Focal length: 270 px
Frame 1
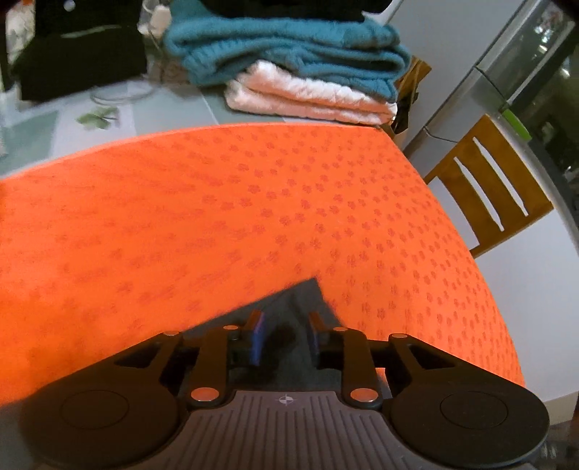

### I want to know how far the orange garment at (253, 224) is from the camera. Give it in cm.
Roughly 23.2cm.

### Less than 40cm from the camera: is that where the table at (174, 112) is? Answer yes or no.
Yes.

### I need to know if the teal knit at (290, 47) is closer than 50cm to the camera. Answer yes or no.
Yes.

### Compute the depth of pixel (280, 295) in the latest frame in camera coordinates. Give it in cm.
Roughly 20.1cm.

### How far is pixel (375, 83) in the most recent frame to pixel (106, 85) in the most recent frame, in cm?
Roughly 38.1cm.

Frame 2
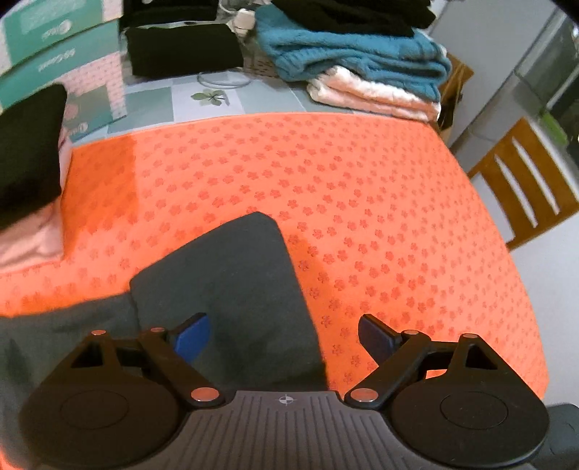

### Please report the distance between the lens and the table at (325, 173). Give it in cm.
Roughly 34.7cm.

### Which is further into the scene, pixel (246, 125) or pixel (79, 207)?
Pixel (246, 125).

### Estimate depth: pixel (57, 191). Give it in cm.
Roughly 16.5cm.

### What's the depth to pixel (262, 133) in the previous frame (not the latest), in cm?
Roughly 29.9cm.

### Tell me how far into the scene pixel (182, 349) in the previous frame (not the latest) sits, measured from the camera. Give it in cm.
Roughly 8.5cm.

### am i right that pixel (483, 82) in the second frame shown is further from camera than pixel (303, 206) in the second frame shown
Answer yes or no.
Yes.

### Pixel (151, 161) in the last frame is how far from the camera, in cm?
Roughly 28.5cm.

